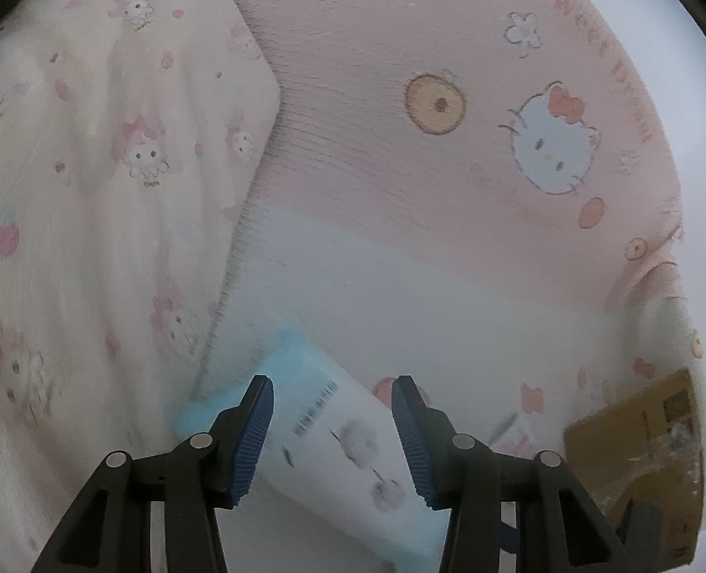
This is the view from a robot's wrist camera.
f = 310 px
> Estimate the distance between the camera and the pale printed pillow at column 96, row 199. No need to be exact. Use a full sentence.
The z-distance from the camera to the pale printed pillow at column 96, row 199 is 100 millimeters.
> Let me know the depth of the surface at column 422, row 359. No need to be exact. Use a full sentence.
The estimated depth of the surface at column 422, row 359 from the camera is 242 millimeters.
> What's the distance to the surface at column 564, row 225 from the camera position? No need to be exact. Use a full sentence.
The image puts the surface at column 564, row 225 at a depth of 387 millimeters.
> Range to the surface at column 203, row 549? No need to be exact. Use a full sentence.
In this image, the depth of the surface at column 203, row 549 is roughly 37 millimeters.
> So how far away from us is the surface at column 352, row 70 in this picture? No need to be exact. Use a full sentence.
The surface at column 352, row 70 is at a depth of 217 millimeters.
